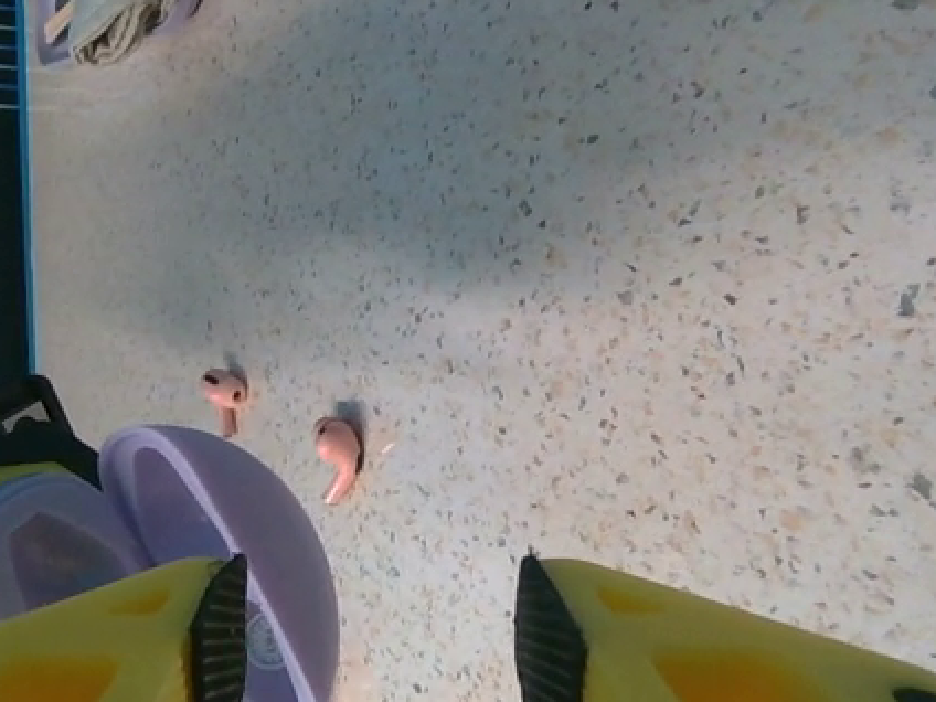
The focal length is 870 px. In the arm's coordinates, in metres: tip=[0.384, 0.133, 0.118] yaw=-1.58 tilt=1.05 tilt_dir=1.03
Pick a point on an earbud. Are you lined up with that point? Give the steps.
Earbud: at (336, 440)
Where the gripper would land if lowered straight down: (894, 465)
Gap right in the picture ≈ -0.179 m
Gap up in the picture ≈ -0.022 m (as if seen from straight overhead; perspective puts the point's pixel above the landing spot)
Picture right, in the arm's axes = (cos(yaw), sin(yaw)) = (cos(-1.58), sin(-1.58)) = (-0.009, -1.000)
Picture up, in the arm's axes = (-sin(yaw), cos(yaw)) = (1.000, -0.009)
Move = gap right × picture right + gap up × picture up = -0.179 × (-0.009, -1.000) + (-0.022) × (1.000, -0.009) = (-0.020, 0.179) m
New position = tip + move = (0.384, 0.133) + (-0.020, 0.179) = (0.364, 0.312) m
Distance to move = √((-0.020)² + 0.179²) = 0.180 m
Lined up (within 0.02 m)? 0.180 ≥ 0.02, so no
